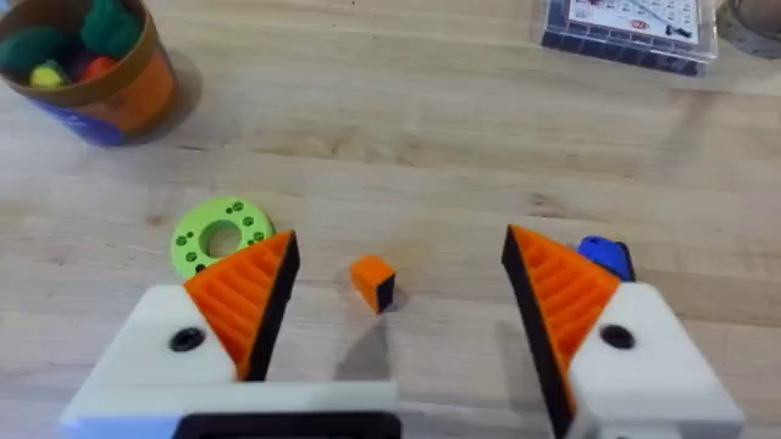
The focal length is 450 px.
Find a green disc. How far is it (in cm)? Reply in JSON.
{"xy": [217, 214], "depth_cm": 41.5}
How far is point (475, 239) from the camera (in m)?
0.433
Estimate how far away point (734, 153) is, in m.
0.484
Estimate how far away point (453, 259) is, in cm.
42.4
